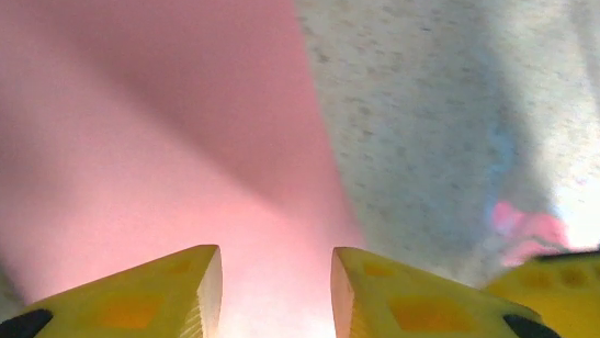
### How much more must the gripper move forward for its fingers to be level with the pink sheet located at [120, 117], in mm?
26 millimetres more.

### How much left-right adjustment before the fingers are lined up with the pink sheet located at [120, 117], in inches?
1.5 inches to the left, roughly.

